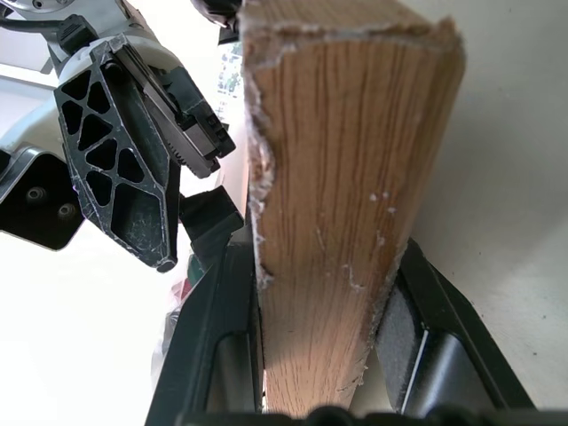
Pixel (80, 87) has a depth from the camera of 113 millimetres.
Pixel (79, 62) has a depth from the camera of 154 millimetres.
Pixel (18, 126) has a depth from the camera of 143 millimetres.
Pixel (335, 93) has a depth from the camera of 54 millimetres.
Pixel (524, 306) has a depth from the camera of 89 millimetres.
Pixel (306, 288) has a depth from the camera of 66 millimetres.
